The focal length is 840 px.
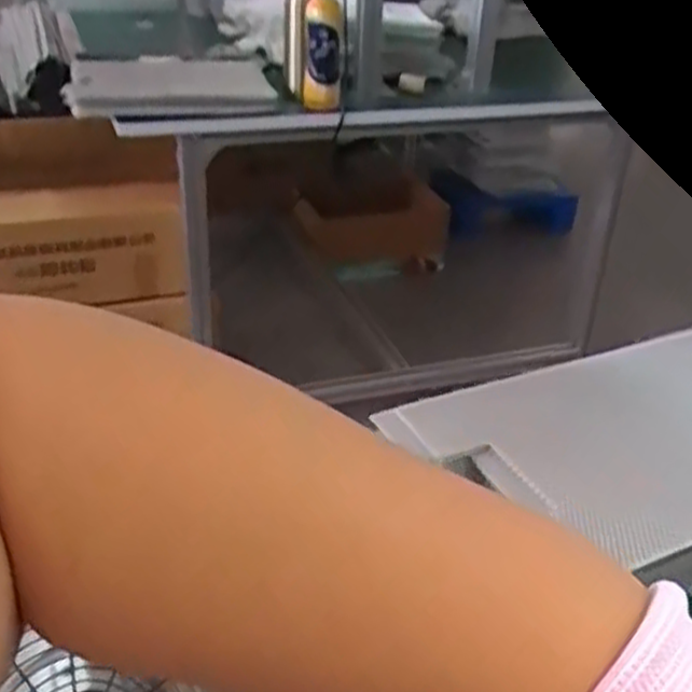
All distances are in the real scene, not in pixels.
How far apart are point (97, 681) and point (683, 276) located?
160.3cm

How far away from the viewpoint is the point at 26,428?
226 mm

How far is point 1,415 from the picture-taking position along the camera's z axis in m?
0.218

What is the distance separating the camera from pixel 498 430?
0.606 metres

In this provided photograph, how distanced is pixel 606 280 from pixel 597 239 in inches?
3.77

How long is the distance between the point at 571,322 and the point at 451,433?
4.691 ft

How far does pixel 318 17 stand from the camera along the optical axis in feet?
4.923

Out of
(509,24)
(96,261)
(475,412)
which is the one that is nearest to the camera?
(475,412)

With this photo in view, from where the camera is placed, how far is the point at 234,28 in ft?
7.038

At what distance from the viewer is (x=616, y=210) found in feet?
6.137

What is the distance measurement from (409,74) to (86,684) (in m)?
1.306

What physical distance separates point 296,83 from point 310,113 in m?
0.072

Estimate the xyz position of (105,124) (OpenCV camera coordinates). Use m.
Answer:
(-0.485, -0.446, 1.718)

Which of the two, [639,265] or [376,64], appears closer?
[376,64]

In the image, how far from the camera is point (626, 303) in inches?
75.75

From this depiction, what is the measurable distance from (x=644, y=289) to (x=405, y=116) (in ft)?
2.266

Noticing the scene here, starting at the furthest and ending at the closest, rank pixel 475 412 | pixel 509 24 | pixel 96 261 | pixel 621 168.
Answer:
pixel 509 24 → pixel 621 168 → pixel 96 261 → pixel 475 412

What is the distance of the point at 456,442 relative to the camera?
0.583 metres

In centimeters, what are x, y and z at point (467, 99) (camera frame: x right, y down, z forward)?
(24.4, -49.4, 170.7)

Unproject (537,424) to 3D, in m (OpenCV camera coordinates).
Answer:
(0.140, 0.057, 0.616)

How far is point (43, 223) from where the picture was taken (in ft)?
5.090

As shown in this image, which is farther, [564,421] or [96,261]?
[96,261]

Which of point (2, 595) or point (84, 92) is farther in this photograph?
point (84, 92)
